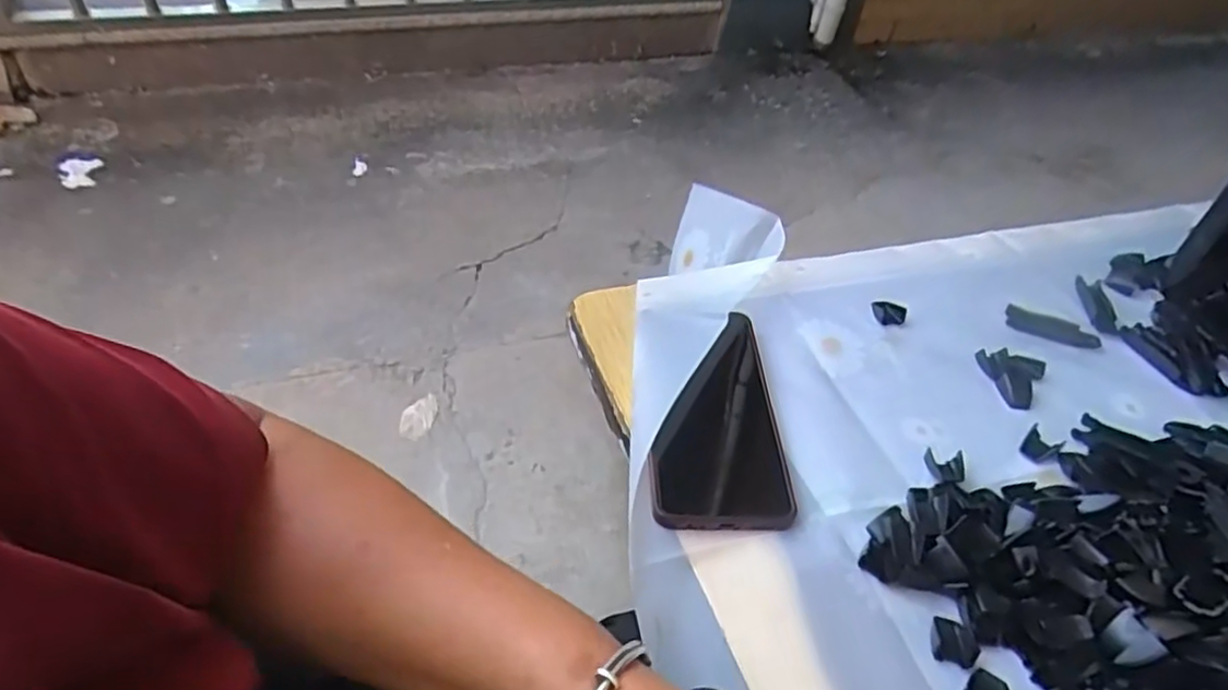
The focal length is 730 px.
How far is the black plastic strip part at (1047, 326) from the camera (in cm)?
54.0
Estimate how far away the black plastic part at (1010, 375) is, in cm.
49.3
